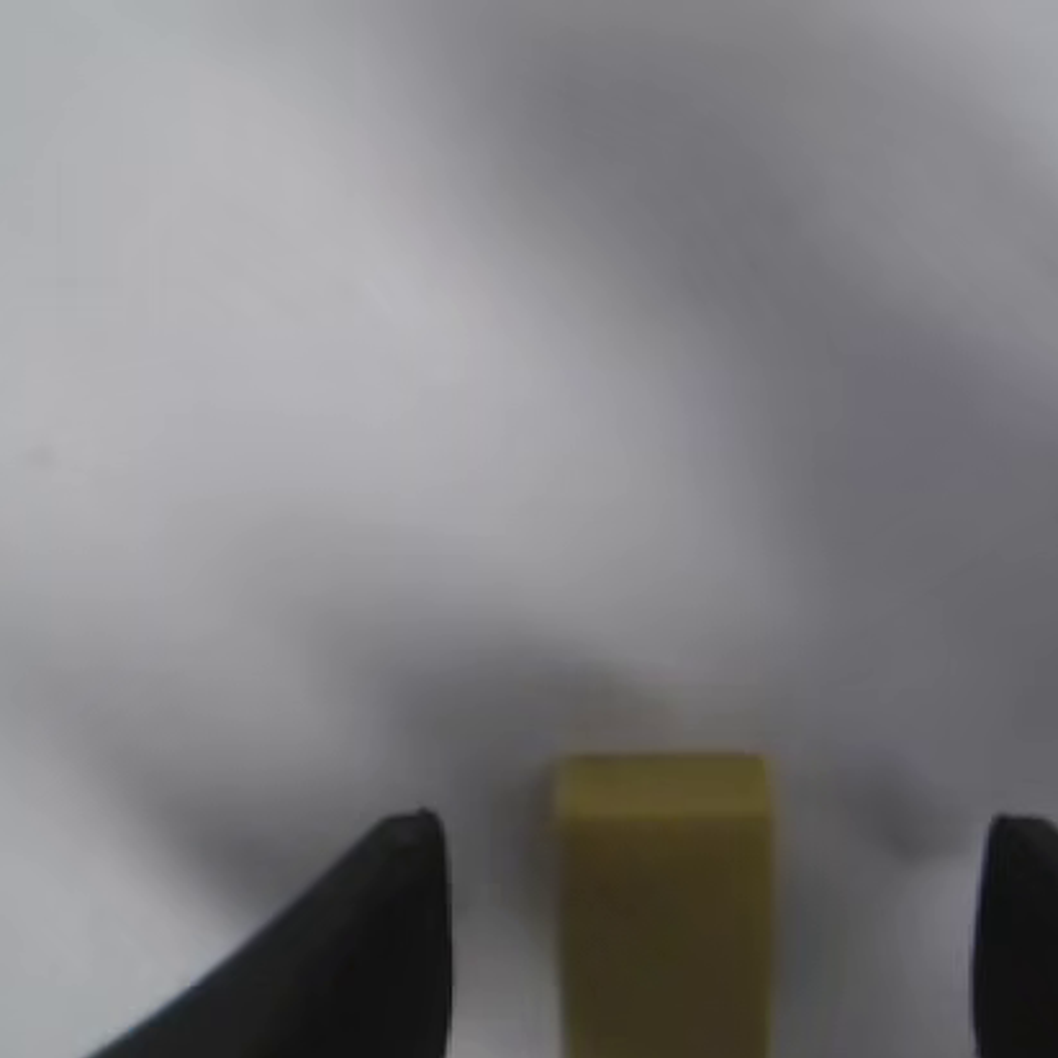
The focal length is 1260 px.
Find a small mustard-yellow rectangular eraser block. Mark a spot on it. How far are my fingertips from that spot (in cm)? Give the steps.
Where the fingertips would meet: pixel (707, 903), depth: about 12.0 cm
Small mustard-yellow rectangular eraser block: pixel (663, 959), depth: about 12.5 cm
Ahead = object depth - fingertip depth = 12.5 - 12.0 = 0.5 cm
Right of the fingertips: about -0.4 cm
Down from the fingertips: about 0.6 cm
Distance = sqrt(ahead^2 + right^2 + down^2) = sqrt(0.5^2 + (-0.4)^2 + 0.6^2) = 0.9 cm
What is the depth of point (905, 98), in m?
0.113
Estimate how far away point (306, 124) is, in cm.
11.1
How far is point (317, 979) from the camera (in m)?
0.088
